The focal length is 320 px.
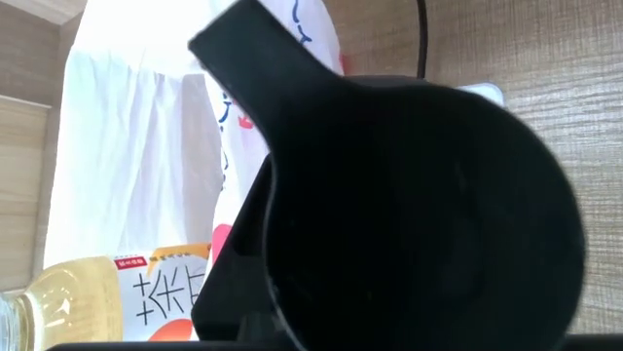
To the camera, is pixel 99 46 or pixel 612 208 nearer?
pixel 612 208

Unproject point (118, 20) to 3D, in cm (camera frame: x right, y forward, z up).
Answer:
(-13.8, 22.6, 11.1)

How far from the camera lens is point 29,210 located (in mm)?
480

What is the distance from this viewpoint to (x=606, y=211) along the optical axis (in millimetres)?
143

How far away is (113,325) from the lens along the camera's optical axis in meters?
0.148

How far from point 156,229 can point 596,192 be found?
0.273m

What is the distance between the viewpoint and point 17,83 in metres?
0.482

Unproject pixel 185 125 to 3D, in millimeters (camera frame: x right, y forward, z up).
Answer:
(-102, 257, 41)

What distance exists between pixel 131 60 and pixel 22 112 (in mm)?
408

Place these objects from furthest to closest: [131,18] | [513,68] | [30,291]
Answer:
[131,18] → [513,68] → [30,291]

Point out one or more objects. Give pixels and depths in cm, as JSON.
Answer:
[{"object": "bottle", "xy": [97, 292], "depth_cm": 14.8}, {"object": "bag", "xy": [128, 127], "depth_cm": 24.0}]

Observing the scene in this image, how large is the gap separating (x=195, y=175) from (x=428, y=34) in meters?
0.195

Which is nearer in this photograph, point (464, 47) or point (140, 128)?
point (464, 47)

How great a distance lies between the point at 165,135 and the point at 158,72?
5.1 cm

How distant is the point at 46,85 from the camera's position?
481 mm

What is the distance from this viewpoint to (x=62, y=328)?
13.3cm

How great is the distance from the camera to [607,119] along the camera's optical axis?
14.5 centimetres

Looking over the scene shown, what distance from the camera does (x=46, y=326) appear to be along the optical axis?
0.424ft
